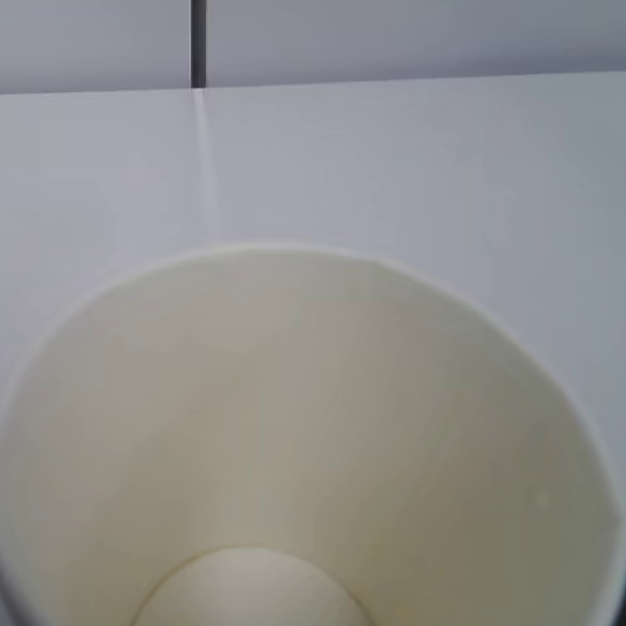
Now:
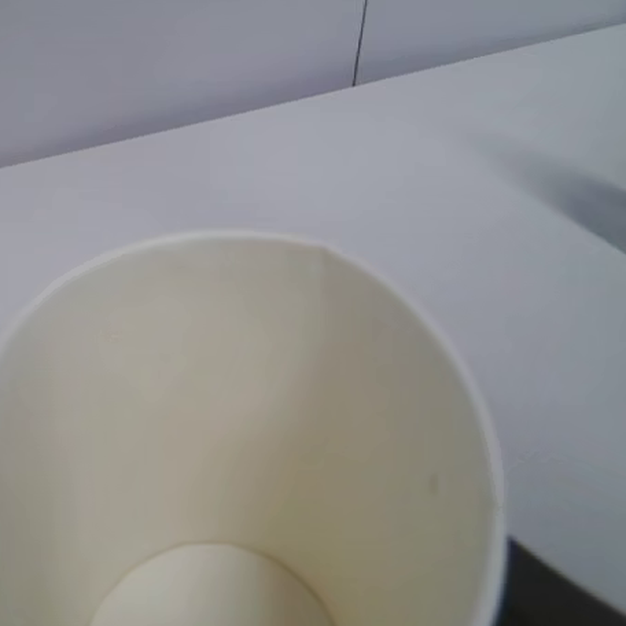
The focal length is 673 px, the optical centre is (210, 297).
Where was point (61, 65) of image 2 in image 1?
out of view
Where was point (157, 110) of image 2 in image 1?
[567, 46]
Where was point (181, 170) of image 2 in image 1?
[598, 114]
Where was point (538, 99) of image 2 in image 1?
out of view
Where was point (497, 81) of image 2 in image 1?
out of view
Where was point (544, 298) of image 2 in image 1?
out of view
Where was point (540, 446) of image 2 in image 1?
out of view
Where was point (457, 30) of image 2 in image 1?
out of view
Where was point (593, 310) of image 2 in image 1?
out of view
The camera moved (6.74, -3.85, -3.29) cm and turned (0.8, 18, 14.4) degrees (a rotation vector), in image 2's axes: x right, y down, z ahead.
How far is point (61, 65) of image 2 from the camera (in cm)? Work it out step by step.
Same point in image 1: out of view, so can't triangulate
Depth ≈ 39.3 cm
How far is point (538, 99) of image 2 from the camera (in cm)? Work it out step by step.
Same point in image 1: out of view, so can't triangulate
Depth ≈ 49.5 cm
